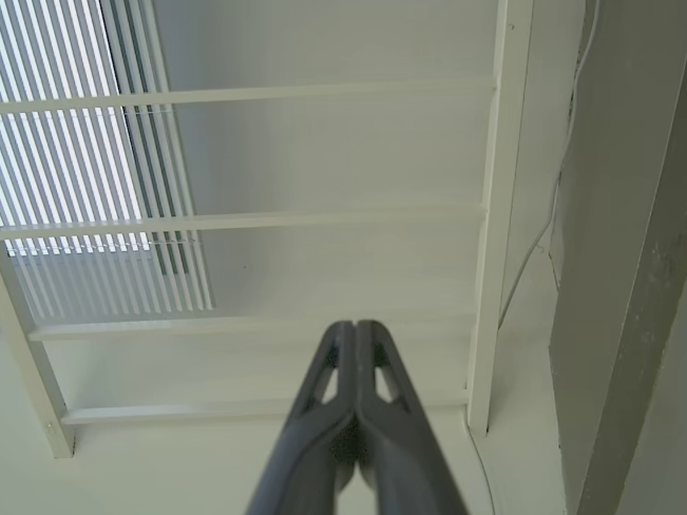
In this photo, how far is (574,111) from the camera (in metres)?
0.956

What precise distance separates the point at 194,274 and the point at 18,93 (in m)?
0.438

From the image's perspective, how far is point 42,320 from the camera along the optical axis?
1.064 metres

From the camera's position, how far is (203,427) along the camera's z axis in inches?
42.52

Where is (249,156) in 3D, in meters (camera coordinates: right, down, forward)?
(-0.192, -0.208, 1.079)

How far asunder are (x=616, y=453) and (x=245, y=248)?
0.832 m

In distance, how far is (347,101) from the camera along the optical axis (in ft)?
3.432

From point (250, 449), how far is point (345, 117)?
0.715 meters

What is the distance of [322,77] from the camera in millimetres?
1028

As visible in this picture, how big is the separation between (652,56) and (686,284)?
0.327 m

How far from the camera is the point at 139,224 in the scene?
92.4 centimetres

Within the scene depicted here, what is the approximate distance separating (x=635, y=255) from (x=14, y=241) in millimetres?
1097

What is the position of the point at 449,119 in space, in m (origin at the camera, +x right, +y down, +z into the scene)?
(0.216, -0.278, 1.062)

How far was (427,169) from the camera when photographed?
1.101 metres

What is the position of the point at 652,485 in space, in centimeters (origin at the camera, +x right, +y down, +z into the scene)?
(52.4, 38.6, 83.3)

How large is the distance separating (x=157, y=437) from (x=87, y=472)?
0.163m

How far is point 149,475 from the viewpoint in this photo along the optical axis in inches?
41.15

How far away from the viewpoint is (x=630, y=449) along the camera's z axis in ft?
2.900
